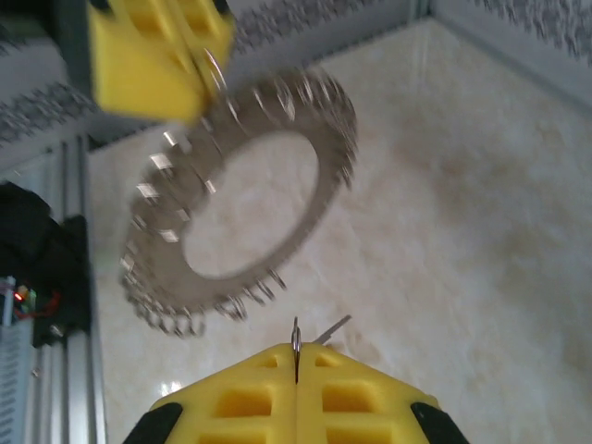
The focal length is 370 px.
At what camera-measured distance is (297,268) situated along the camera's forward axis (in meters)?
0.45

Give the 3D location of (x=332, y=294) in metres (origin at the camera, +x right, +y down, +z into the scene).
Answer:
(0.042, 0.079, 0.419)

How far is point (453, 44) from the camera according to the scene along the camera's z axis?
0.66 meters

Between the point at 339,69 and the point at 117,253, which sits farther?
the point at 339,69

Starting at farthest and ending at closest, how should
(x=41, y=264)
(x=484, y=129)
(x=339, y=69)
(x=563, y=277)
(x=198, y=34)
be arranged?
(x=339, y=69) → (x=484, y=129) → (x=41, y=264) → (x=563, y=277) → (x=198, y=34)

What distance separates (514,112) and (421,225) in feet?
0.82

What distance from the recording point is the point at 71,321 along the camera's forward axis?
1.457ft

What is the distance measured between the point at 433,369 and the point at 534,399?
0.09m

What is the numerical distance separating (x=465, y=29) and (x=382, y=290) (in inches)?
22.35

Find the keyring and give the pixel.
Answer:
(324,177)

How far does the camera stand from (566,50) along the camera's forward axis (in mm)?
533

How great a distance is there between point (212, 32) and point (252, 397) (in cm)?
12.3

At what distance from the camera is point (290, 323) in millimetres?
408

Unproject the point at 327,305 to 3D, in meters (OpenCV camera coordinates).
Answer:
(0.036, 0.090, 0.413)

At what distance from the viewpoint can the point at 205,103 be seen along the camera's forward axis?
12.4 cm

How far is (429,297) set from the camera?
39.8 cm

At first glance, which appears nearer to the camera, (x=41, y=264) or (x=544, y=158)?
(x=41, y=264)

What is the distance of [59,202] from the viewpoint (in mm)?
592
